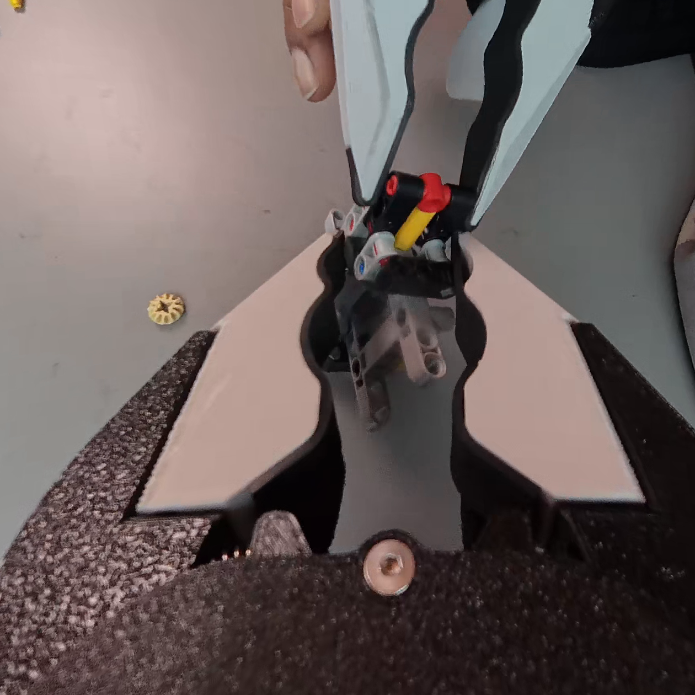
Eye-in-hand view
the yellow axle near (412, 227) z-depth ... 11.6 centimetres
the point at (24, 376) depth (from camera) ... 18.1 centimetres
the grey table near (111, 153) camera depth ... 20.8 centimetres
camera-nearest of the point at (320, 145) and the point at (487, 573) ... the point at (487, 573)
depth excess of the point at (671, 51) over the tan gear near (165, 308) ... 4.9 centimetres
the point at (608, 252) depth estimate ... 20.3 centimetres
